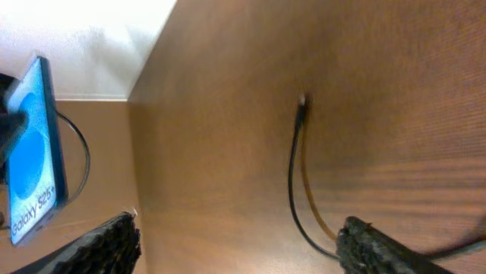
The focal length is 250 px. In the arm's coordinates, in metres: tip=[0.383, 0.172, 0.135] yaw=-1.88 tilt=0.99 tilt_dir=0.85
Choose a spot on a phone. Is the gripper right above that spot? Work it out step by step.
Phone: at (36, 176)
Where the gripper would land: (403, 175)
Offset right in the picture ≈ -0.163 m
Offset up in the picture ≈ -0.004 m
Picture right, in the arm's axes = (cos(yaw), sin(yaw)) = (cos(-1.88), sin(-1.88)) = (-0.304, -0.953)
Picture up, in the arm's axes = (-sin(yaw), cos(yaw)) = (0.953, -0.304)
Move = offset right × picture right + offset up × picture up = -0.163 × (-0.304, -0.953) + (-0.004) × (0.953, -0.304) = (0.046, 0.157) m
Goal = tip + move = (0.383, 0.172) + (0.046, 0.157) = (0.429, 0.329) m
Distance to move = √(0.046² + 0.157²) = 0.164 m
Lined up (within 0.02 m)? 0.164 ≥ 0.02, so no
